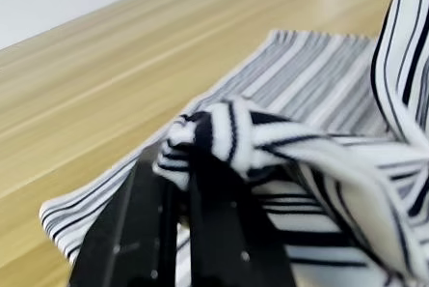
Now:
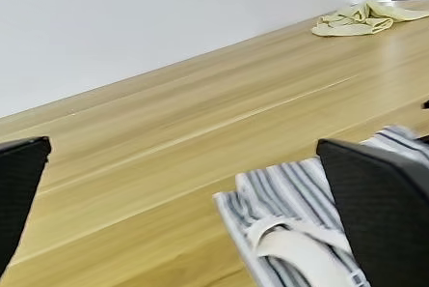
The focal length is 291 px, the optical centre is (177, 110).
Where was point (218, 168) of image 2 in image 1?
[160, 98]
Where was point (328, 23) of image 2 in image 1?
out of view
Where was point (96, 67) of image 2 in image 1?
[17, 15]
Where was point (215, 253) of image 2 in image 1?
hidden
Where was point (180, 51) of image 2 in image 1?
out of view
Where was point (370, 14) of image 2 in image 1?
out of view
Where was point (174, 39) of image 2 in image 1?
out of view
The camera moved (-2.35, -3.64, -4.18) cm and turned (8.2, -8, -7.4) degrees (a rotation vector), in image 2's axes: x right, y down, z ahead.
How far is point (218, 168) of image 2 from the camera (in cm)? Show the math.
Match in image 1: (160, 98)
Lens distortion: small
Corrected for the turn = (160, 98) rotated by (-8.2, 8, 7.4) degrees = (200, 140)
Parallax in y = 140 - 168 = -28 px
Pixels from centre = 140 - 110 = 30 px
Depth = (focal length × move down - pixels from centre × move ahead) / parallax = (291 × (-3.64) - 30 × (-4.18)) / (-28) = (-1059.24 - (-125.4)) / (-28) = -933.84 / (-28) = 33.4 cm
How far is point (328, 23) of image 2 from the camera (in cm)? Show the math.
Match in image 1: out of view, so can't triangulate
Depth ≈ 74.2 cm
